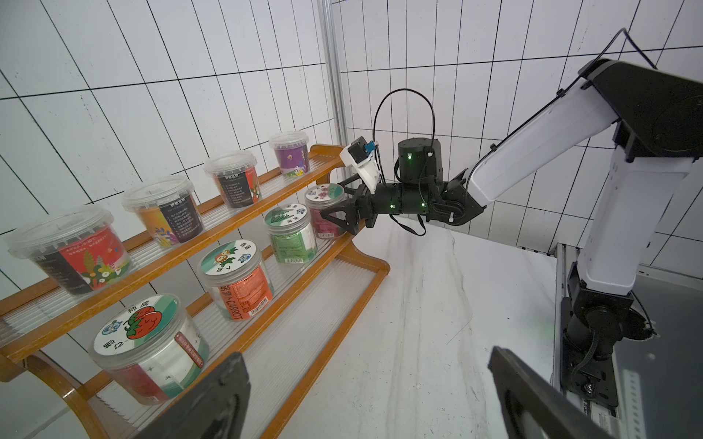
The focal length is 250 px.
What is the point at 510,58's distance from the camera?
1.869ft

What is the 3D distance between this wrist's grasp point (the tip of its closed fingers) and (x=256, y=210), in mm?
306

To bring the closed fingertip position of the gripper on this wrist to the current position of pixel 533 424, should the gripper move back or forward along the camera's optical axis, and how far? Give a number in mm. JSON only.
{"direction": "back", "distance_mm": 24}

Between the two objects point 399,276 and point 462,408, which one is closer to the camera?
point 462,408

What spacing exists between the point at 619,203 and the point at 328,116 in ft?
2.64

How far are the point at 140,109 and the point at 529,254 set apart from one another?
905mm

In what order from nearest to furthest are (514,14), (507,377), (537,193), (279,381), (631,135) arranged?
(507,377)
(631,135)
(279,381)
(514,14)
(537,193)

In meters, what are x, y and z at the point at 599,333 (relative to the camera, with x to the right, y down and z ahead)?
(0.366, 0.164, 0.384)

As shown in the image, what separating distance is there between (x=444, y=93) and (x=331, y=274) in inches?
21.61

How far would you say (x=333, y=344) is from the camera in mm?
473

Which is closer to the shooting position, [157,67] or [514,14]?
[157,67]

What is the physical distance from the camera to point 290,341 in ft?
1.62

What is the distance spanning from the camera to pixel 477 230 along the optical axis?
2.603 ft

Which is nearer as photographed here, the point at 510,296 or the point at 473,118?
the point at 510,296

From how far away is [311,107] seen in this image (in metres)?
0.81

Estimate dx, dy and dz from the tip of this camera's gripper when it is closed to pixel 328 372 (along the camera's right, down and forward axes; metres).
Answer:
(-0.063, 0.204, 0.345)

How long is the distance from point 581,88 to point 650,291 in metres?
0.53

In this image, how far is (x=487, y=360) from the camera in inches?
17.30

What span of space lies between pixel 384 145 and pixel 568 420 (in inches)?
32.88

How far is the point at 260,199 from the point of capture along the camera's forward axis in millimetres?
379

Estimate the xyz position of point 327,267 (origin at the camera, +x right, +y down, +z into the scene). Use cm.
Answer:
(-9.5, 11.8, 65.2)

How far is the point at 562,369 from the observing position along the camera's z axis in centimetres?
41.2

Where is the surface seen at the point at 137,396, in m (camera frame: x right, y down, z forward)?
(-0.248, 0.179, 0.269)

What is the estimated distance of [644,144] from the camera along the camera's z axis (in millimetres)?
263

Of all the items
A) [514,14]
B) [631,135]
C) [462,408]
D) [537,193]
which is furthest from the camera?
[537,193]

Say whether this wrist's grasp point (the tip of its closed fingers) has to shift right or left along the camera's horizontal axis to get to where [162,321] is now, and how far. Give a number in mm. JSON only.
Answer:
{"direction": "left", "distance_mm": 223}

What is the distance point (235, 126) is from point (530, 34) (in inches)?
27.62
